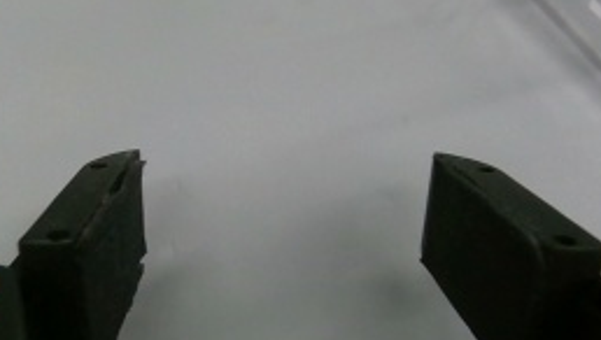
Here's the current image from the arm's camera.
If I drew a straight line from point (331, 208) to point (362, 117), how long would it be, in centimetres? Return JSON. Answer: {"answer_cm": 3.2}
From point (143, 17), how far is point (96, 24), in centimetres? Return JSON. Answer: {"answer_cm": 1.7}
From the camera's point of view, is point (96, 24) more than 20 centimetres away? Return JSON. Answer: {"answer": false}
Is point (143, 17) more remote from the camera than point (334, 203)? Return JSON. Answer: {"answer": true}
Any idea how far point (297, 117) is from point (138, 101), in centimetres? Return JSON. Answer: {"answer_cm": 5.1}
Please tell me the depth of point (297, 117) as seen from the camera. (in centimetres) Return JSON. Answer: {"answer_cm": 15.7}
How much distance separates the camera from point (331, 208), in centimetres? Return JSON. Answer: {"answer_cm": 14.4}
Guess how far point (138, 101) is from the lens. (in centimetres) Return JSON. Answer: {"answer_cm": 15.6}
